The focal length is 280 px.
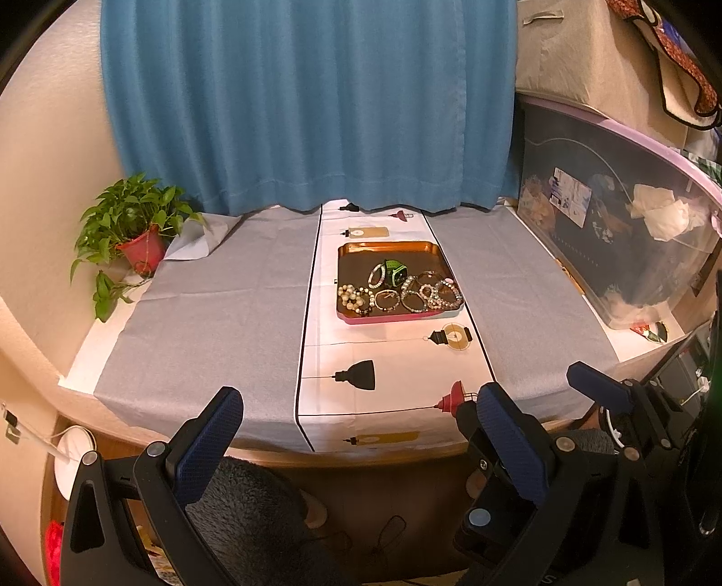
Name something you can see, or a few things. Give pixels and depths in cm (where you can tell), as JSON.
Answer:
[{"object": "potted green plant", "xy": [134, 230], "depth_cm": 58.1}, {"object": "large clear storage bin", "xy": [624, 216]}, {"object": "blue curtain", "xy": [306, 103], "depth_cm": 63.7}, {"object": "green watch", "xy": [396, 271], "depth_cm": 58.1}, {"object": "copper-coloured tray", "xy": [388, 247], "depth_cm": 70.1}]

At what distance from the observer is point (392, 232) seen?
76.8 centimetres

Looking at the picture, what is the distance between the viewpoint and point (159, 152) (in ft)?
2.035

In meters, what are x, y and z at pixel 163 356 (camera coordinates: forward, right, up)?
(0.464, -0.411, -0.128)

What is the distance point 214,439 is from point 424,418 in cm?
37.7

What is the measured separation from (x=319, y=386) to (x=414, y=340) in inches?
7.29

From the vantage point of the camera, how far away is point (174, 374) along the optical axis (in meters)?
0.433

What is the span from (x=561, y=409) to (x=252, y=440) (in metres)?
0.625

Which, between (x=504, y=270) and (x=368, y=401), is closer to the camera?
(x=368, y=401)

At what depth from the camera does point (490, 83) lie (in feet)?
1.859

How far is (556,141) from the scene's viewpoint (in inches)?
20.91

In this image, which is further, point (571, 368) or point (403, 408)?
point (403, 408)

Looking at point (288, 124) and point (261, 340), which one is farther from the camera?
point (288, 124)

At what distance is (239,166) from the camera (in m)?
0.728

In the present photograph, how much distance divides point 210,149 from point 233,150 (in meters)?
0.090

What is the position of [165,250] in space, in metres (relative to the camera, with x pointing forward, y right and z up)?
(0.692, -0.595, 0.136)

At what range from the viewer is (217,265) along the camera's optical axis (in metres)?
0.689

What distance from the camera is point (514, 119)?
0.668 meters
